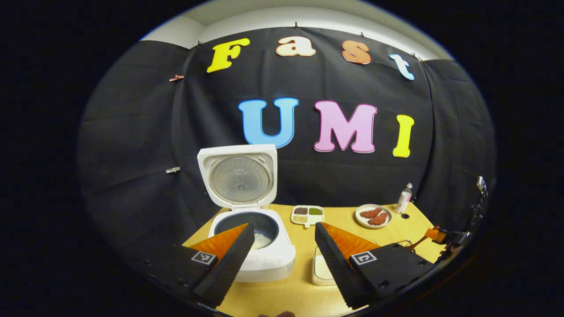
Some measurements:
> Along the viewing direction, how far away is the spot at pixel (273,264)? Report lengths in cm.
Roughly 20.9cm.
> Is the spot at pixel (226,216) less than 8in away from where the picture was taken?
No.
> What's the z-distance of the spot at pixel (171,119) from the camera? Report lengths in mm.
Somewhere near 658mm.
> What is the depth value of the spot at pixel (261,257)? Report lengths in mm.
Estimated at 225mm.
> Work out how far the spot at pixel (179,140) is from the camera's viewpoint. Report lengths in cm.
71.7cm.
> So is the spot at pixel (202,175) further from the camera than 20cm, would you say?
Yes.
